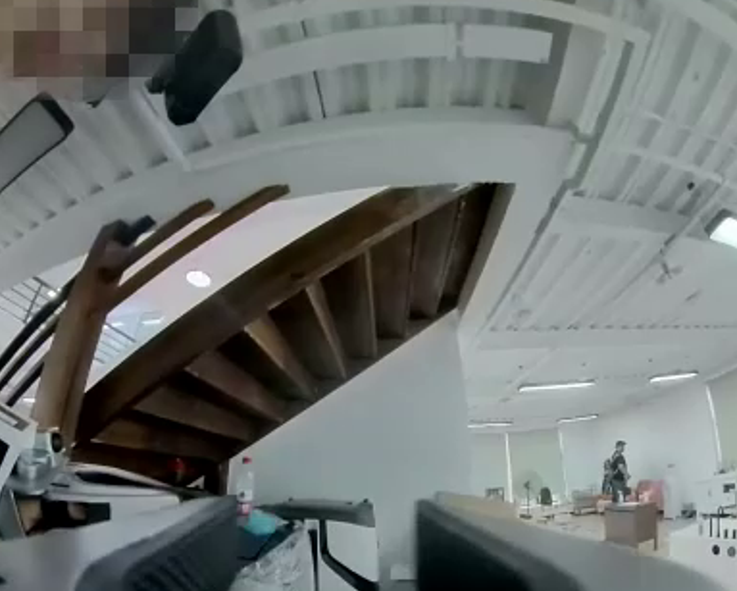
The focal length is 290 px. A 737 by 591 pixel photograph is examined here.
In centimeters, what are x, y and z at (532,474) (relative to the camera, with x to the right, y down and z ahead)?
(341.0, 334.6, 483.6)

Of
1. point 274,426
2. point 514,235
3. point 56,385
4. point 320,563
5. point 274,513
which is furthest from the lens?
point 274,426

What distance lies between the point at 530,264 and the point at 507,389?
10.279 ft

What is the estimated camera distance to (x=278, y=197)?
1198mm

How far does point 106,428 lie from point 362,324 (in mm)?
1394

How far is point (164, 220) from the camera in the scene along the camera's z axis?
124.6cm

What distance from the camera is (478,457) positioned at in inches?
203.55

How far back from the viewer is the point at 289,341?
1.48 m

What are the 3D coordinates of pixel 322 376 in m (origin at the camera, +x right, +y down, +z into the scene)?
(-0.316, 0.556, 1.952)

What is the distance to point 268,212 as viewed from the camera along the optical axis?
4.053 feet

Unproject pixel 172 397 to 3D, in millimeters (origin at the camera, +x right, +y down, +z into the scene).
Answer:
(-889, 432, 1083)

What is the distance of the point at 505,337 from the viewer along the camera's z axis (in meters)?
2.92

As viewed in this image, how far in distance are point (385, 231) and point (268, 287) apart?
48.1cm

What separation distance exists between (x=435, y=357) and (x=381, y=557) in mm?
1483

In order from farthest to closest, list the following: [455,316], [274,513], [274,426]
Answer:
[455,316]
[274,426]
[274,513]

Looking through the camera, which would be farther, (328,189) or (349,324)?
(349,324)

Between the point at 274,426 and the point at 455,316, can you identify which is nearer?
the point at 274,426

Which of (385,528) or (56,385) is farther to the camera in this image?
(385,528)

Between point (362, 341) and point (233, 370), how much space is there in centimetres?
84.1

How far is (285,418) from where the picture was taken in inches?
73.75

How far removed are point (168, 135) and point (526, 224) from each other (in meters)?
1.67

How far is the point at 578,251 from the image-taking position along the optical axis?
195.4 cm

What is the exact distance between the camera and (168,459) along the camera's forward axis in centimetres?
120.1
